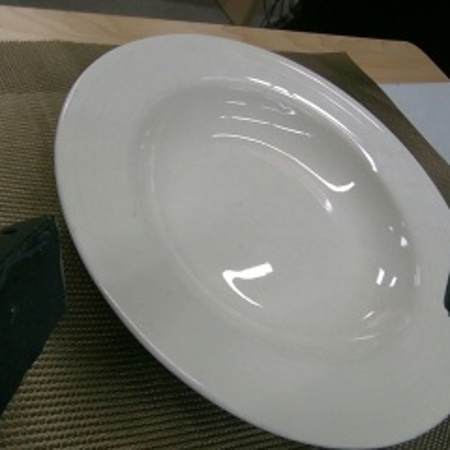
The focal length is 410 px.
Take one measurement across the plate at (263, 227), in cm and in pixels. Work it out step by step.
Physical size ≈ 20.0 cm
Edges: (92, 64), (444, 416)
Apparent size = √((444 - 92)² + (416 - 64)²) = 498 px
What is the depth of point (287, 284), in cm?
19.3
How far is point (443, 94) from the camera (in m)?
0.45
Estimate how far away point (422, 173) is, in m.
0.25
